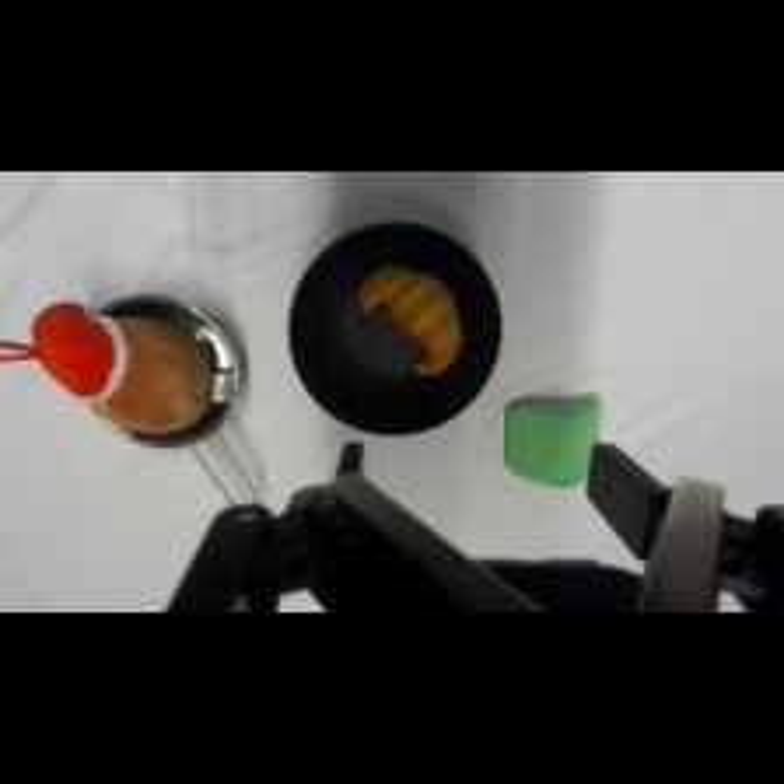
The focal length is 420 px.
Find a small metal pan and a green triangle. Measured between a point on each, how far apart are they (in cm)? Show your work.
Small metal pan: at (208, 358), depth ~ 39.3 cm
Green triangle: at (551, 439), depth ~ 41.0 cm
Gap in the image plane ~ 33.4 cm
Depth gap = 41.0 - 39.3 = 1.7 cm
Distance = sqrt(gap in the image plane**2 + depth gap**2) = sqrt(33.4**2 + 1.7**2) = 33.4 cm
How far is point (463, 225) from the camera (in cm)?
38.9
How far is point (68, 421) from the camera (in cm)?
41.8
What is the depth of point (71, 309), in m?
0.32
